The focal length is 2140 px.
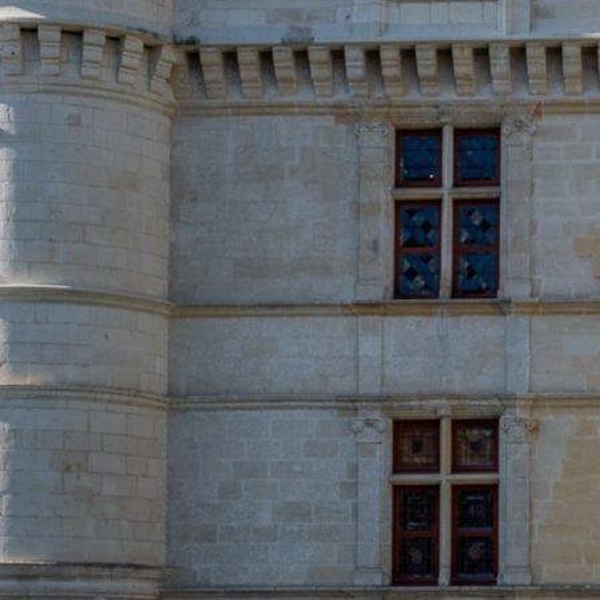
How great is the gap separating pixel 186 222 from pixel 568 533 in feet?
15.5

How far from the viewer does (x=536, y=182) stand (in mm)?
20353

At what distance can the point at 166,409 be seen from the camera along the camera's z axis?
2042 cm

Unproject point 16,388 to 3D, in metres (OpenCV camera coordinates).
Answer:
(-2.57, 0.81, 19.65)

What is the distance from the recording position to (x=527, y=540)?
19.8 meters

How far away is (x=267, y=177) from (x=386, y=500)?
3.32m

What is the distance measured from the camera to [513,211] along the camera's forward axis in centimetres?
2030

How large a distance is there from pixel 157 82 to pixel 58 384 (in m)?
3.11

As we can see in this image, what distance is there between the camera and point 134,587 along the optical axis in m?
19.7

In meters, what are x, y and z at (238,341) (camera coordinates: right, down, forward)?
(-0.59, 0.40, 20.47)

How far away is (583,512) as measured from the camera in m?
19.8

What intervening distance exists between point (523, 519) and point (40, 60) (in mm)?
6200

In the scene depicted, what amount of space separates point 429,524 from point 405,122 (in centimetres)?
388

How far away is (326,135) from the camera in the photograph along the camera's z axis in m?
20.6

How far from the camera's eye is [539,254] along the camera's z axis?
66.5ft

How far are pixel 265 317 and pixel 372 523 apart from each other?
2.22 m

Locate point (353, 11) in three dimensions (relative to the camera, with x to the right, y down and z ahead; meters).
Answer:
(0.51, -2.75, 20.50)

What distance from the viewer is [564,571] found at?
1977cm
